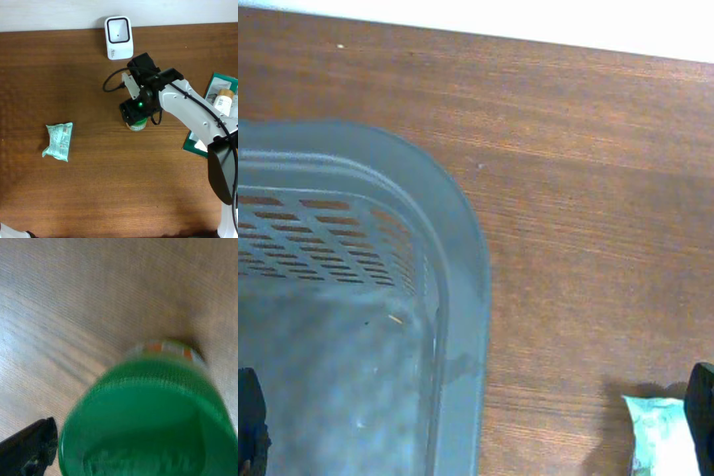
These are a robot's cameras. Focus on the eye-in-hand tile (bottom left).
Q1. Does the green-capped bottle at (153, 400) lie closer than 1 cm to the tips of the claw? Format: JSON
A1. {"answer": false}

